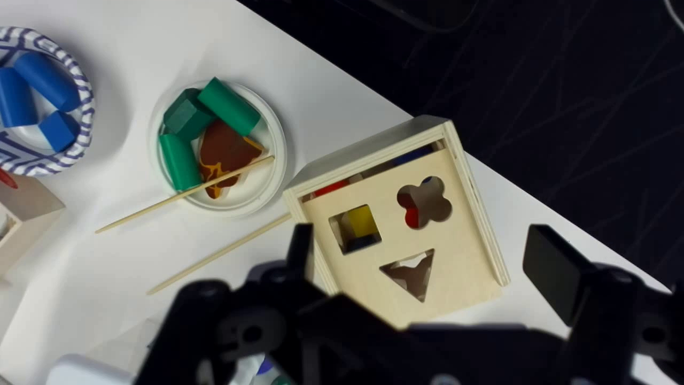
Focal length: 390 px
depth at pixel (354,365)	8.1 cm
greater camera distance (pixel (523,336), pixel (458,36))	pixel (458,36)
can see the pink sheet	no
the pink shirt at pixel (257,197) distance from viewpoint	can't see any pink shirt
